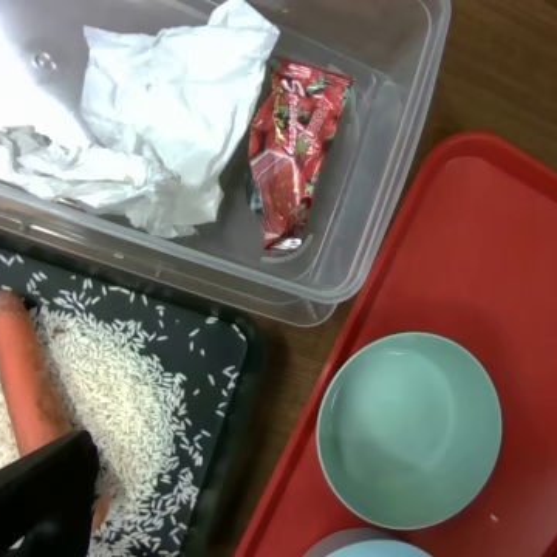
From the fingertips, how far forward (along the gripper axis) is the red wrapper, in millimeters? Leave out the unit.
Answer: 257
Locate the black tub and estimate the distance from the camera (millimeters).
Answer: <223, 386>, 328 millimeters
